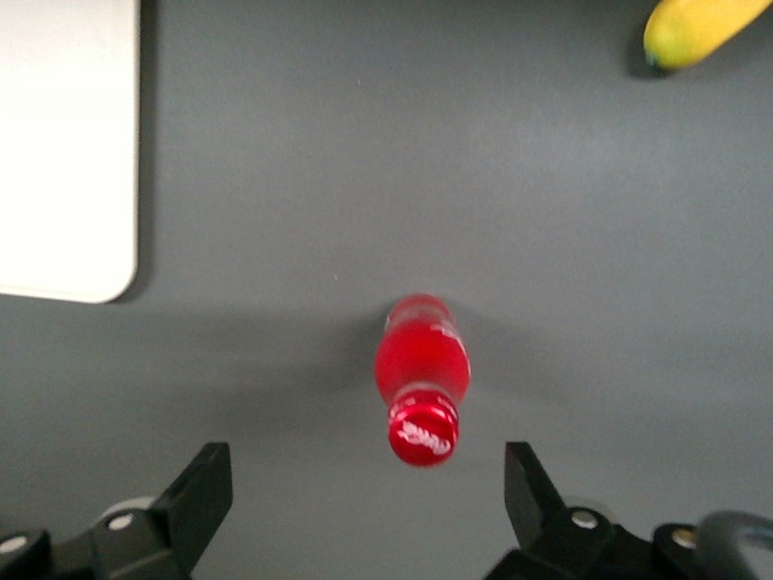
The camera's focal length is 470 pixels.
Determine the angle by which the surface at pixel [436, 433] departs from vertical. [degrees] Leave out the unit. 80
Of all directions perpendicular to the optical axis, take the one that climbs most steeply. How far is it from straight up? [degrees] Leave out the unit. 81
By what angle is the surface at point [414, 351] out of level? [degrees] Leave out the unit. 77
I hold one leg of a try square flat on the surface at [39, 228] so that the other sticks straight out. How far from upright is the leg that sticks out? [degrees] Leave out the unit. 1
